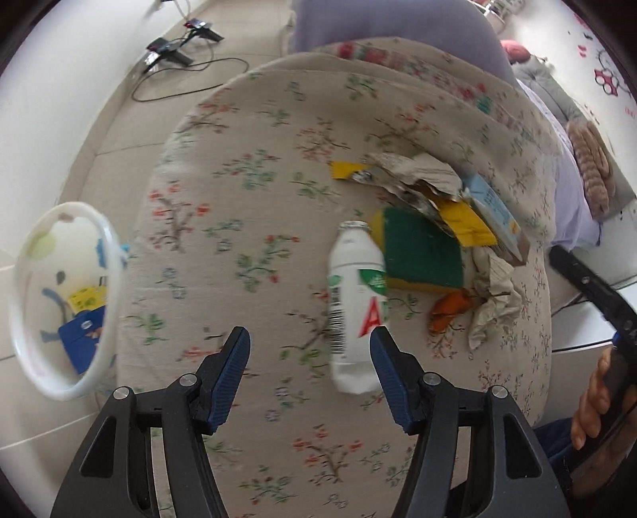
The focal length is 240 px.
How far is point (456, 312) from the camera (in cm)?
17.8
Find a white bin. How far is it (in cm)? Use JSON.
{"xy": [108, 255], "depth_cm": 13.1}
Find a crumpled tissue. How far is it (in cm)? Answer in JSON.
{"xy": [494, 295], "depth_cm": 18.1}
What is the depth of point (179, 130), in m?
0.164
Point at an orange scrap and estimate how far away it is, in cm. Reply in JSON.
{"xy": [450, 311], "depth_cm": 17.4}
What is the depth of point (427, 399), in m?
0.067
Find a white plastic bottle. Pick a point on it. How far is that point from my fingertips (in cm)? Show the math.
Where the fingertips would meet: pixel (310, 332), depth ≈ 13.1 cm
White plastic bottle: pixel (354, 307), depth ≈ 13.4 cm
Forward = object depth - fingertip depth = 13.4 - 13.1 = 0.3 cm
Right of the fingertips ≈ 2.5 cm
Down from the fingertips ≈ -1.3 cm
Total distance = √(forward² + right² + down²) = √(0.3² + 2.5² + (-1.3)²) = 2.8 cm
